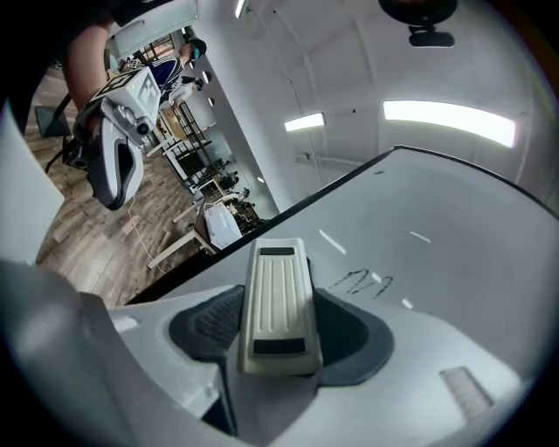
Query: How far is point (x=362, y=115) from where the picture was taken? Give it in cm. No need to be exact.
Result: 180 centimetres
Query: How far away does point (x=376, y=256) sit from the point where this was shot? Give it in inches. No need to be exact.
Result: 5 inches
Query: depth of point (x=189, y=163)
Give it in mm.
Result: 3584 millimetres
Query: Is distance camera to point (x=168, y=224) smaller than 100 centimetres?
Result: no
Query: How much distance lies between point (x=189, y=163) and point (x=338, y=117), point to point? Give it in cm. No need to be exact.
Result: 441 centimetres
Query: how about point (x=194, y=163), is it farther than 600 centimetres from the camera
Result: no
